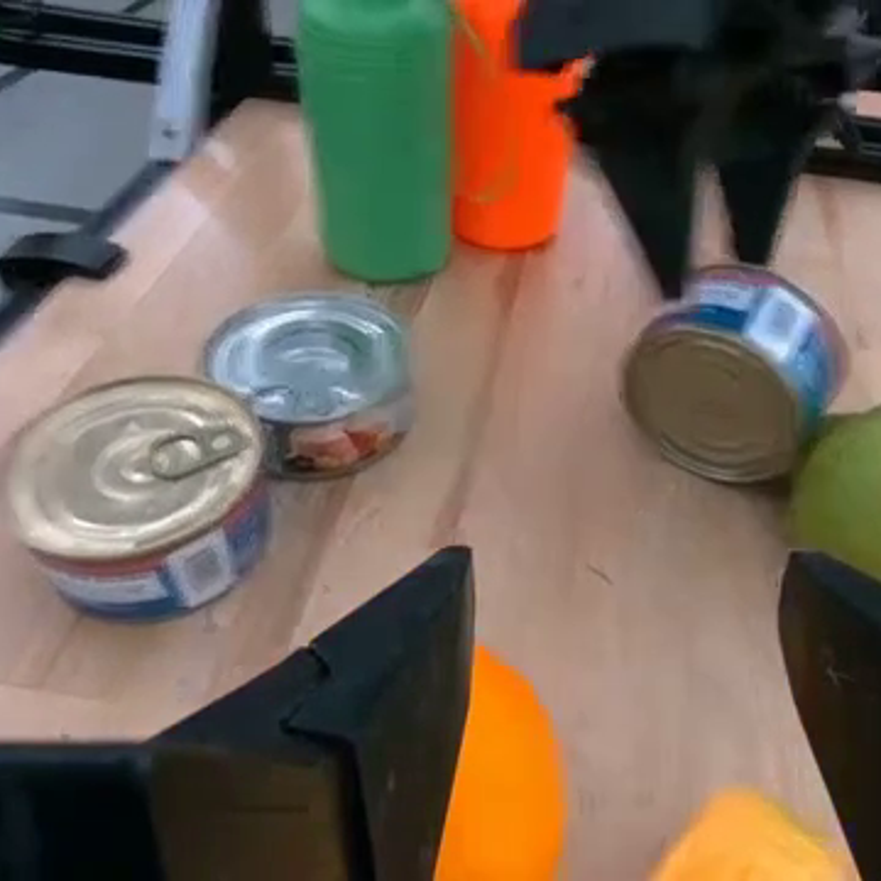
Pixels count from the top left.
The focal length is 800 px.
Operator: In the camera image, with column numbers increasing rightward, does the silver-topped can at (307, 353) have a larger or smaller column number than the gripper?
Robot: smaller
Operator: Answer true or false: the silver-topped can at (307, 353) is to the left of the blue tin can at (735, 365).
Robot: true
